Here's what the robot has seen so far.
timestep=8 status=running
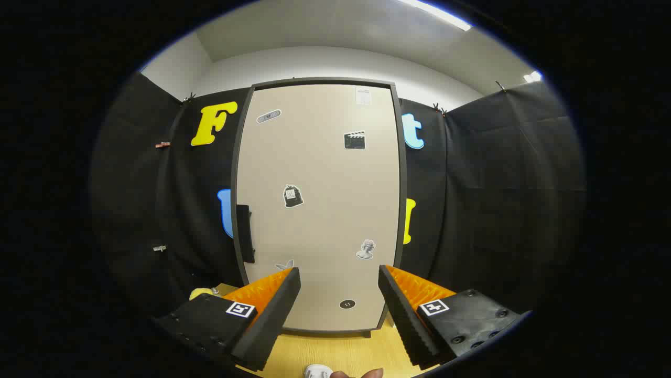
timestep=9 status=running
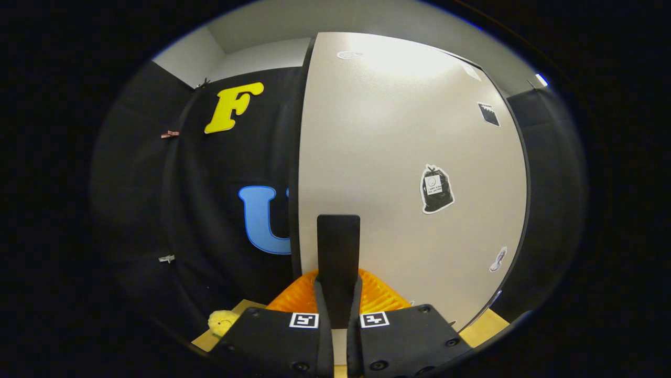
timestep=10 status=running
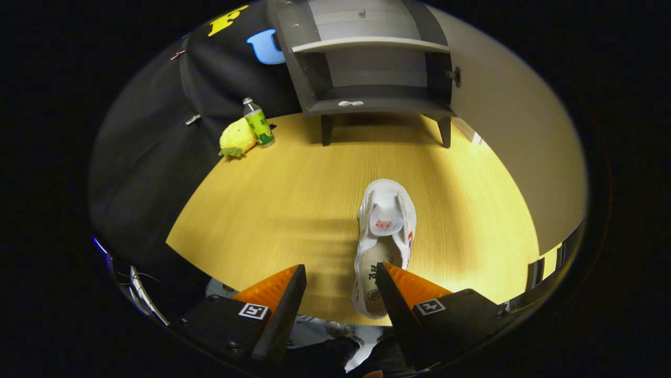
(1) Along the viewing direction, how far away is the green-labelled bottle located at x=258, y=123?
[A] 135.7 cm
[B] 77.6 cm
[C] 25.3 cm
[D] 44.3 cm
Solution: [D] 44.3 cm
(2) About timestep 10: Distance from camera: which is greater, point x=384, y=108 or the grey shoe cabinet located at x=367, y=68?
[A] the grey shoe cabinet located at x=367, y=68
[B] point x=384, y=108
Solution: [A] the grey shoe cabinet located at x=367, y=68
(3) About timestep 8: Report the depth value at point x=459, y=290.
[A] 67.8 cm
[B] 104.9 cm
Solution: [A] 67.8 cm
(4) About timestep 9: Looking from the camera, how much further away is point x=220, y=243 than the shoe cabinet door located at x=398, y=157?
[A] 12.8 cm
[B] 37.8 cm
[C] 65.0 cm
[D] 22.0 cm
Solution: [B] 37.8 cm
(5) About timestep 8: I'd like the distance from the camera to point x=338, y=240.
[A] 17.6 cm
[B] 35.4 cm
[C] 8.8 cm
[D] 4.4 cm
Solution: [B] 35.4 cm
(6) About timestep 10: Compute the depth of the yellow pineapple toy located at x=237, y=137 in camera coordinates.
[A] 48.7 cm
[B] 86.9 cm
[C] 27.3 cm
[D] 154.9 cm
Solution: [A] 48.7 cm
